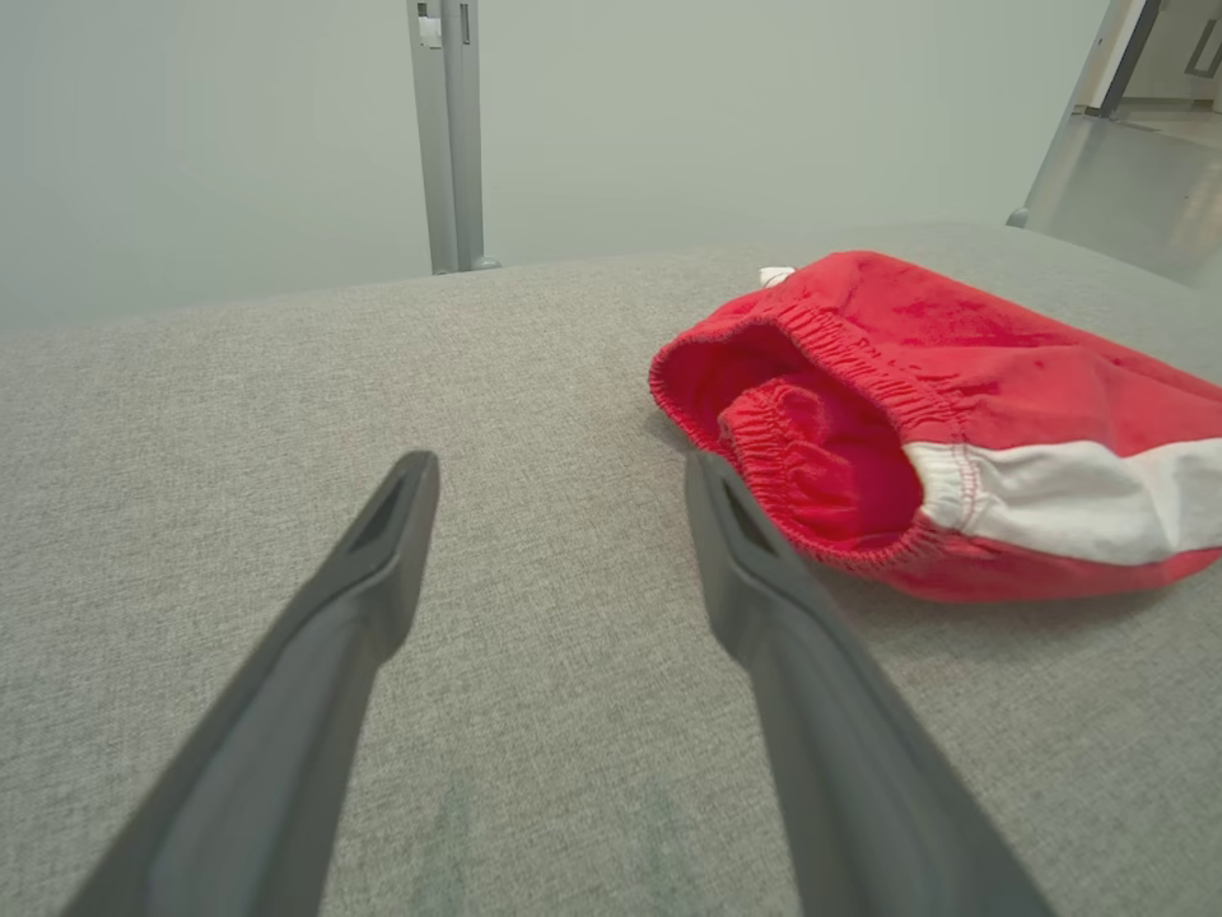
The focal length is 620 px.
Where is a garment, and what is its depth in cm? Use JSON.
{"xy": [985, 460], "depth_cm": 16.0}
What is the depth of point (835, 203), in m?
0.896
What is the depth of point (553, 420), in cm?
26.7
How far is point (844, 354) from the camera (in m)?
0.188
